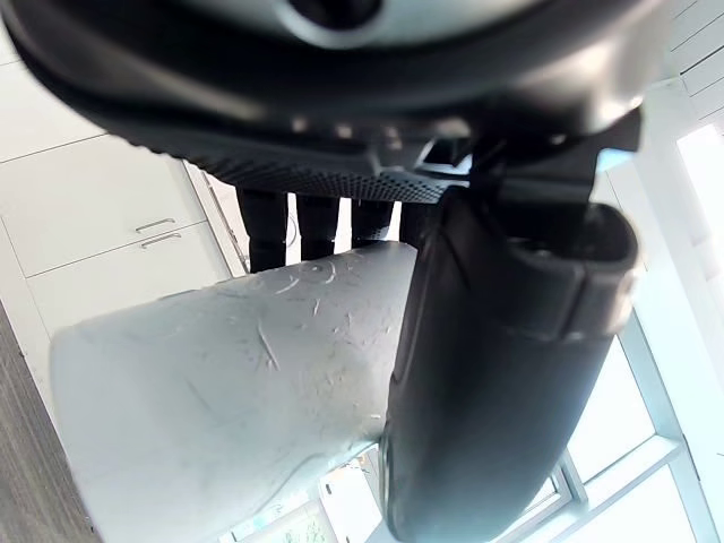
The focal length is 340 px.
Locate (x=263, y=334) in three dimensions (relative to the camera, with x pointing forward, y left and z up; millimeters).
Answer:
(96, 32, -14)

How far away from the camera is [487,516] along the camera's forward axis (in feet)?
0.25

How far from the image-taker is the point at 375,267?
11.5 centimetres

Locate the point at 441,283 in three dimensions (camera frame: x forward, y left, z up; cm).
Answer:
(5.8, -1.1, 0.0)

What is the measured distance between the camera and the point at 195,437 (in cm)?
8.1

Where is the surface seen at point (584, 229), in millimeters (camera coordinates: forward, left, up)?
(53, -32, 9)

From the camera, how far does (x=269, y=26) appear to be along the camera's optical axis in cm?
4.5

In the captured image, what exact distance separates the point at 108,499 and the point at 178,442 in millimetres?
18

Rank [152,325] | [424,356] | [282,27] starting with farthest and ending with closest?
[152,325] > [424,356] > [282,27]

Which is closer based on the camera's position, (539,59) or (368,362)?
(539,59)

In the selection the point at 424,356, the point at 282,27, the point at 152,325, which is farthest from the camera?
the point at 152,325

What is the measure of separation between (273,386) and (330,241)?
0.06 m

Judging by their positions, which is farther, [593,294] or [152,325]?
[152,325]

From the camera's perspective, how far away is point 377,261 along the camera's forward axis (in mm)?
117

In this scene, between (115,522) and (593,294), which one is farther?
(115,522)

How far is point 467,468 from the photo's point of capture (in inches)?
2.70

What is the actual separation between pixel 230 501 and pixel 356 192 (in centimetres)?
8.3

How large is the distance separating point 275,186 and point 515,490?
0.09 meters

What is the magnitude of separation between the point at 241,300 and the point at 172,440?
39 millimetres

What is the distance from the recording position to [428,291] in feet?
0.20

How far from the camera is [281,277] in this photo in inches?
4.30

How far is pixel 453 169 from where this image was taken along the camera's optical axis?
2.71 inches

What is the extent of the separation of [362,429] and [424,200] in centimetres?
6.8
